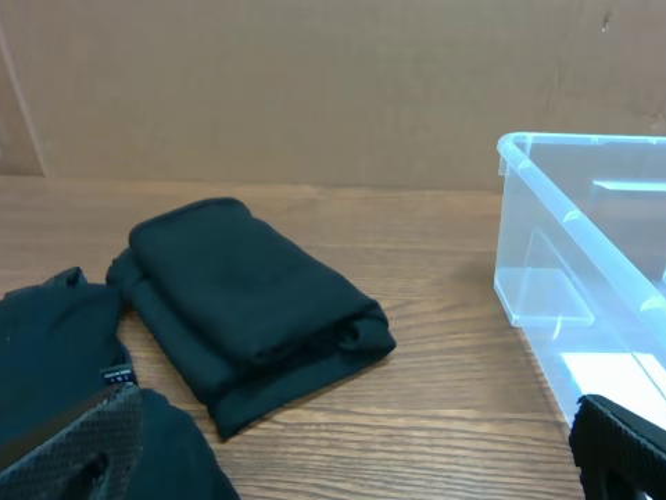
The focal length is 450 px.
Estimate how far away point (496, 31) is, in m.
0.522
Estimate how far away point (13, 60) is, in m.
0.547
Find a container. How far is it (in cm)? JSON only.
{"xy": [648, 256], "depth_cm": 42.1}
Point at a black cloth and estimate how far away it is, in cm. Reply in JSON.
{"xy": [265, 327], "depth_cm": 28.7}
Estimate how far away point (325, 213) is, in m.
0.548
